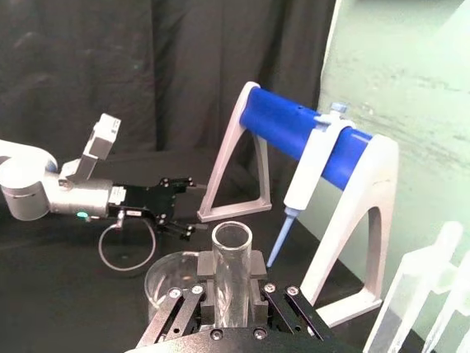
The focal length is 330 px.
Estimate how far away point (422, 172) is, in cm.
71.1
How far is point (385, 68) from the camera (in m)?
0.78
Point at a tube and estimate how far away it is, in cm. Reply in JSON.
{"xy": [231, 235], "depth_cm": 14.1}
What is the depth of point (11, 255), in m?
0.52
